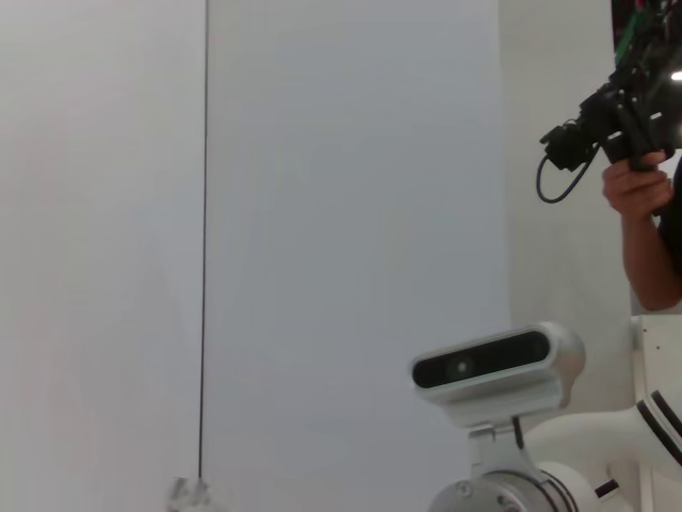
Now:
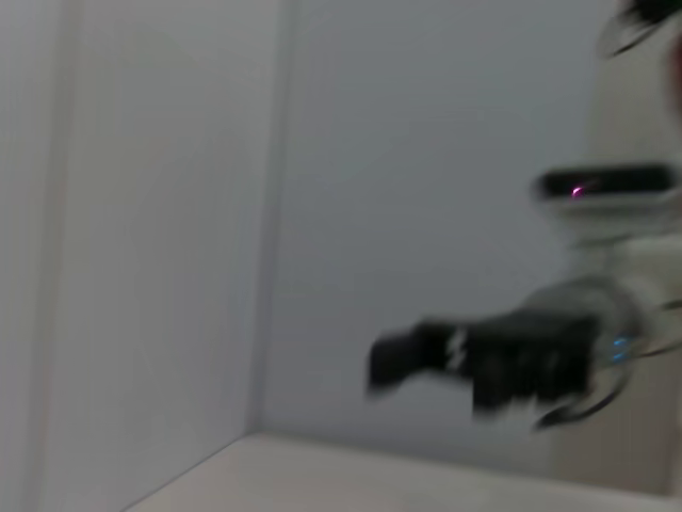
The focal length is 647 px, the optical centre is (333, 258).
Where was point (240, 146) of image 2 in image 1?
[173, 297]
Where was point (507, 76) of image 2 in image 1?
[437, 216]
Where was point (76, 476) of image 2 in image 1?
out of view
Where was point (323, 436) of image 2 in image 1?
out of view
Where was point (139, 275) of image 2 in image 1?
[59, 456]
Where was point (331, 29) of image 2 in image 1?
[263, 175]
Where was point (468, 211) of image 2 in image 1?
[411, 350]
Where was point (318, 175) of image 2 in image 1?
[255, 319]
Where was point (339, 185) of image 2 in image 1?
[278, 328]
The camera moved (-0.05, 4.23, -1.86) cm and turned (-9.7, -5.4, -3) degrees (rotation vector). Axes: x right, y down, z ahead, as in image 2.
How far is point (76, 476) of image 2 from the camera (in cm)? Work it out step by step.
In image 1: out of view, so can't triangulate
Estimated depth ≈ 54.5 cm
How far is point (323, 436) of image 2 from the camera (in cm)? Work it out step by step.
In image 1: out of view, so can't triangulate
Estimated depth ≈ 83.9 cm
